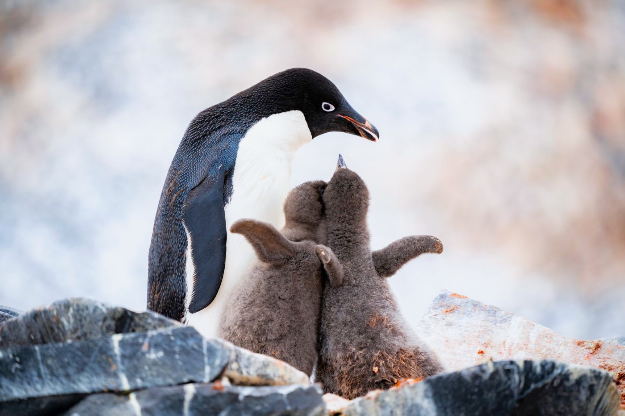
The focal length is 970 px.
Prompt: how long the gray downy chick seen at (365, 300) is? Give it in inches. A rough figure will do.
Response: 14

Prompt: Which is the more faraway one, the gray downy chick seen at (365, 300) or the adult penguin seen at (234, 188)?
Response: adult penguin

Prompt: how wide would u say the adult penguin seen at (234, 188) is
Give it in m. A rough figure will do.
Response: 0.24

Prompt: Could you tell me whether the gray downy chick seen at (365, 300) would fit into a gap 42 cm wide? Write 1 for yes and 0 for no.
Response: 1

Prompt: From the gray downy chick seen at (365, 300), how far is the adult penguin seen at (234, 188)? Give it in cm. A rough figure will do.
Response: 44

